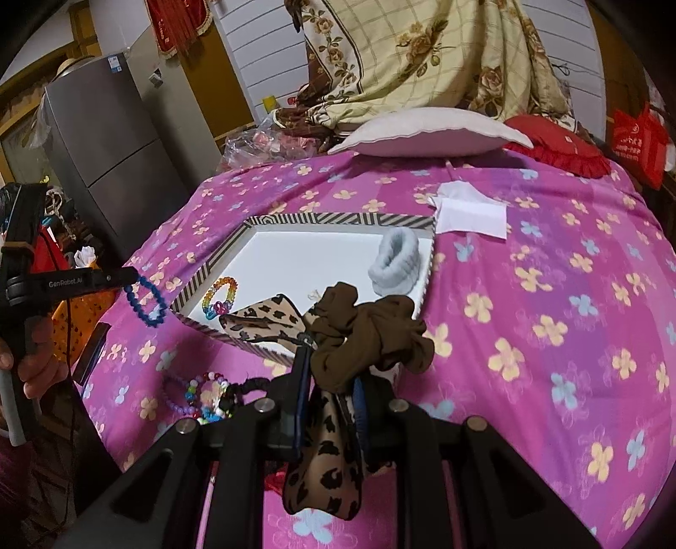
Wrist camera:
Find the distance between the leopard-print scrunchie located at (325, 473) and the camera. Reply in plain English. The leopard-print scrunchie located at (325, 473) has a depth from the camera of 7.7 centimetres.
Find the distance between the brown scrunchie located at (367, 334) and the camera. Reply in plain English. The brown scrunchie located at (367, 334) has a depth from the camera of 10.0 centimetres.
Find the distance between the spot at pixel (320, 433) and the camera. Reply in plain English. The spot at pixel (320, 433) has a depth from the camera of 9.3 centimetres.
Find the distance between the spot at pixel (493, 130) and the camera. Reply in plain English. The spot at pixel (493, 130) has a depth from the camera of 35.3 centimetres.
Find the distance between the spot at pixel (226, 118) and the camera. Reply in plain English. The spot at pixel (226, 118) has a depth from the camera of 115.3 centimetres.
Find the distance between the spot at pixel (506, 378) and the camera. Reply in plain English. The spot at pixel (506, 378) has a depth from the camera of 17.9 centimetres.
